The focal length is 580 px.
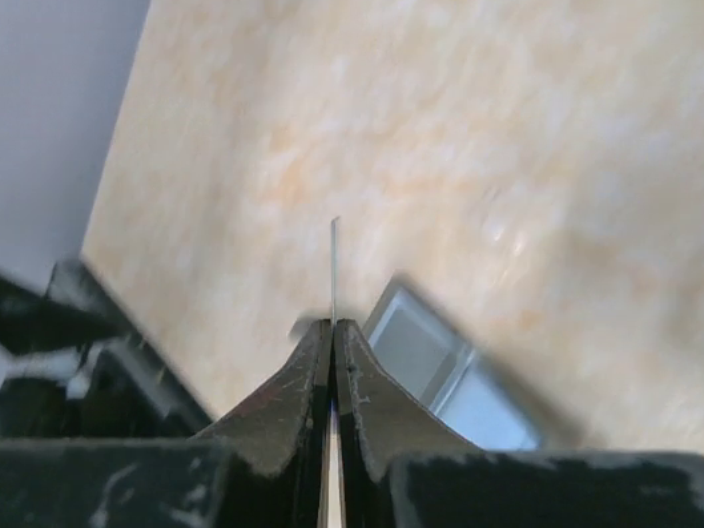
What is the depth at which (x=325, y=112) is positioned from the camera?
433 millimetres

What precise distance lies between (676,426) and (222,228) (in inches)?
15.07

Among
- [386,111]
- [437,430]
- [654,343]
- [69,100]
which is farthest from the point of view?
[69,100]

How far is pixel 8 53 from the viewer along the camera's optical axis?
2.126ft

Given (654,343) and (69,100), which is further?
(69,100)

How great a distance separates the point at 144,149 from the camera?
2.107 ft

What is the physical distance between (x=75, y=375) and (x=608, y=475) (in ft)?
1.904

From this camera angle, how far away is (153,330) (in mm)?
589

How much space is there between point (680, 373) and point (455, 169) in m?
0.163

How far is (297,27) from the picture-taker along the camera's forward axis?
467 millimetres

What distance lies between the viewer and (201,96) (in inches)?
22.22

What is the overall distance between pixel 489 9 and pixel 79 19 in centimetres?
54.9

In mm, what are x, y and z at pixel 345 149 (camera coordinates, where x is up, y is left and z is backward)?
(83, 5, -414)

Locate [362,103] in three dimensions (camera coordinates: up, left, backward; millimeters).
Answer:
(115, -8, -407)

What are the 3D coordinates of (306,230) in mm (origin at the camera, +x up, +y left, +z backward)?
(25, 34, -436)

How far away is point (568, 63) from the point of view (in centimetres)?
30.2

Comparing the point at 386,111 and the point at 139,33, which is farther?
the point at 139,33

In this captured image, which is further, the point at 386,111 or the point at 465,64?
the point at 386,111

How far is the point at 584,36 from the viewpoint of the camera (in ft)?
0.973

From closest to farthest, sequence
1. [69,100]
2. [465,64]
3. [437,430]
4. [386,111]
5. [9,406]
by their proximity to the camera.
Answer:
[437,430]
[465,64]
[386,111]
[9,406]
[69,100]

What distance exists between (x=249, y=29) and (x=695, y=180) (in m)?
0.398

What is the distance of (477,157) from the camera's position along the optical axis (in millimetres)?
336

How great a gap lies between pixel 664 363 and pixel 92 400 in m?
0.480
